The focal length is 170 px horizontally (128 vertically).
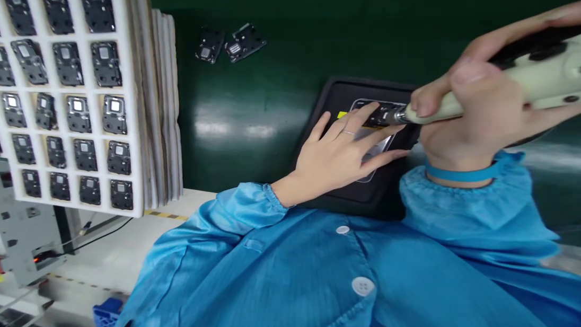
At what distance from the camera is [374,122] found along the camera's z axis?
29.7 centimetres

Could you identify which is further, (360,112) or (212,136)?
(212,136)

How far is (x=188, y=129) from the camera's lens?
30.0 centimetres

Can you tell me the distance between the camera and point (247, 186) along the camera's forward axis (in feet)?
0.926

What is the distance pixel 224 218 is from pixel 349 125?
0.269 m

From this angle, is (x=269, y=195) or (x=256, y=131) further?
(x=256, y=131)

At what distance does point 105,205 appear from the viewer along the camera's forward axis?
0.217 metres

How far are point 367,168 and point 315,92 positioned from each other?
0.570ft

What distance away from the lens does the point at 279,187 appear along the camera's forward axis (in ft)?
0.883

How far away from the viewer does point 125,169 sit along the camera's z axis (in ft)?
0.694

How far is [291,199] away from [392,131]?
0.193 metres

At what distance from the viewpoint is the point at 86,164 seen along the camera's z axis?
8.09 inches

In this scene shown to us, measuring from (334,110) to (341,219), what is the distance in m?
0.239

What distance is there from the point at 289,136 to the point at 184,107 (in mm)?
213

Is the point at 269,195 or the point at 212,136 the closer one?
the point at 269,195

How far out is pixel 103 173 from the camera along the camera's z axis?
20.7cm

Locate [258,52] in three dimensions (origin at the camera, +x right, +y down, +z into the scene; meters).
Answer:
(-0.053, -0.234, 0.276)

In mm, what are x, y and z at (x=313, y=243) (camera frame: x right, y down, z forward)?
(29, 148, 250)

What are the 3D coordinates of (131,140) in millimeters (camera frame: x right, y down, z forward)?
(-226, -46, 200)

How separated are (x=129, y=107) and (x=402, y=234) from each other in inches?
17.03

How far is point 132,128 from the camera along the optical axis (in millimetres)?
196
